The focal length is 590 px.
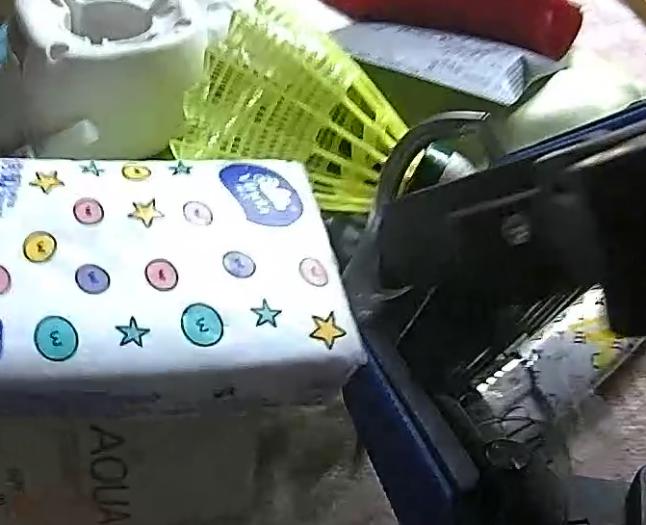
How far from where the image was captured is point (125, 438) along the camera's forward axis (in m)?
0.114

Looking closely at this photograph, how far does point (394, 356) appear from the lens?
11.1cm

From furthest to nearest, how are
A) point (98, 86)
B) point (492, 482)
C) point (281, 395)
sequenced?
point (98, 86) > point (281, 395) > point (492, 482)

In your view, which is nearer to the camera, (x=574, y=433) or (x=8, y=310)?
(x=8, y=310)

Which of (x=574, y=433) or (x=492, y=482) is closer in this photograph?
(x=492, y=482)

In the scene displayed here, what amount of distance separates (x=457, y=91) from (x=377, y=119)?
35 millimetres

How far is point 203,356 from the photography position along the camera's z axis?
0.099 m

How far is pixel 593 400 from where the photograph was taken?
15.2cm

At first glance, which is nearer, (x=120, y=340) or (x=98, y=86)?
(x=120, y=340)

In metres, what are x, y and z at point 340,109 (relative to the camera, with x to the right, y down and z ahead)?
(0.005, -0.037, 0.143)

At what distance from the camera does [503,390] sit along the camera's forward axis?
0.145 meters

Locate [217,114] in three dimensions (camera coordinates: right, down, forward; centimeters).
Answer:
(-2.5, -3.6, 13.7)

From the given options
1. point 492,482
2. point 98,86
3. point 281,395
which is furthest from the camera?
point 98,86

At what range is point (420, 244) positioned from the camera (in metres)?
0.111

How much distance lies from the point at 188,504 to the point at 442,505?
0.065 metres

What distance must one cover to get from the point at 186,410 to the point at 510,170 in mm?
69

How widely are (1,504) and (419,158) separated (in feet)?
0.414

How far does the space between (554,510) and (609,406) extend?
90mm

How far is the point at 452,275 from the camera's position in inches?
4.07

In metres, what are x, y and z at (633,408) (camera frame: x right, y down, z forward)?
(0.091, 0.043, 0.149)

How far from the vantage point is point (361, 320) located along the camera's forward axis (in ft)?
0.398

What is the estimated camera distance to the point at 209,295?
10.5 cm
